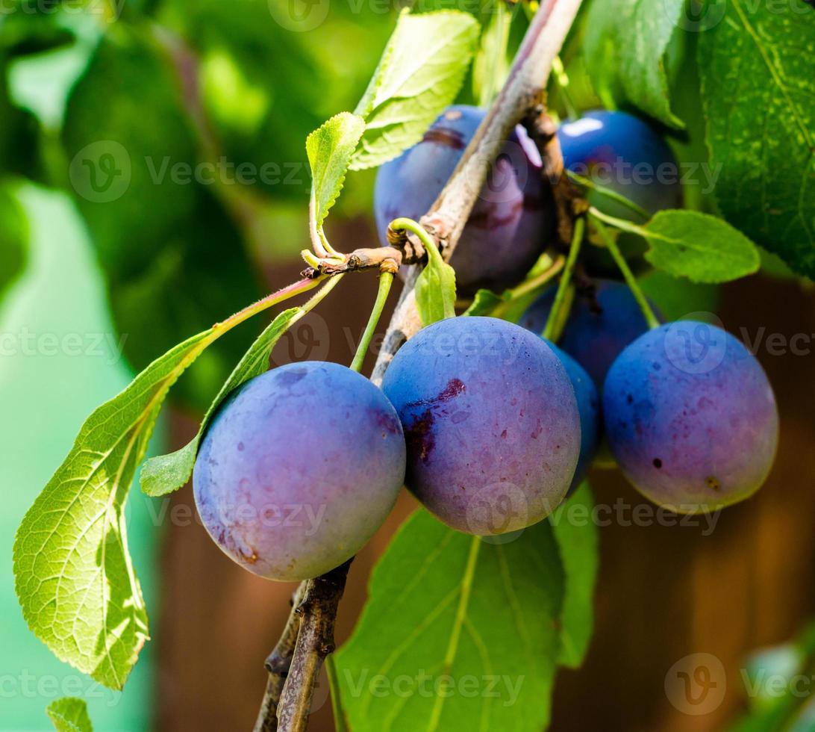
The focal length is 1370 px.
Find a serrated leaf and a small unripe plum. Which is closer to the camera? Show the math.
Serrated leaf: pixel (95, 532), depth ≈ 25.6 cm
Small unripe plum: pixel (300, 469), depth ≈ 22.3 cm
Compare the depths: 22.3 < 25.6
Closer to the camera: small unripe plum
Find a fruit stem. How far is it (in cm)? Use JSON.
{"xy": [564, 287], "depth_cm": 30.5}
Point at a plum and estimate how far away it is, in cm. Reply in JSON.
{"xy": [485, 423], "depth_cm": 23.3}
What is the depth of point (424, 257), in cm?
25.5
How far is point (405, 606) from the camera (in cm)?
34.0
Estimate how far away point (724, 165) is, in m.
0.315
